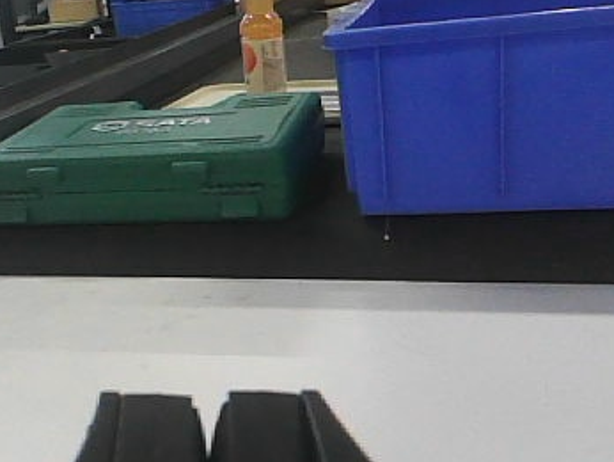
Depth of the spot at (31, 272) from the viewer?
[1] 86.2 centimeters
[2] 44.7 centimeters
1
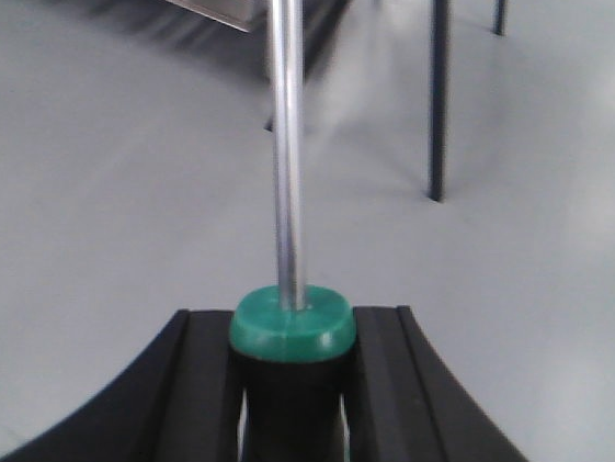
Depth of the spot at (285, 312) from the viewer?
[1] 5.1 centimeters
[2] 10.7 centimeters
2
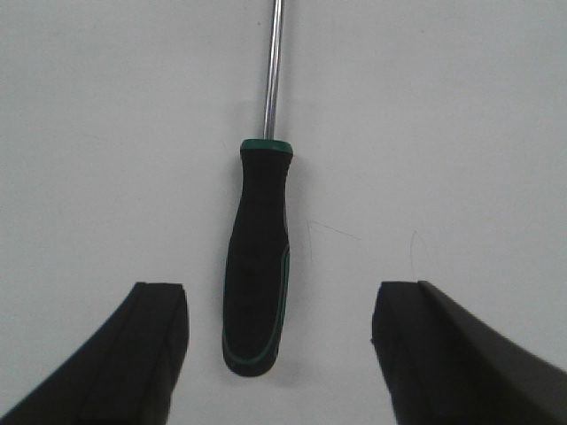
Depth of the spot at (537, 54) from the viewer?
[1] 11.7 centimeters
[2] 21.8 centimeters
2
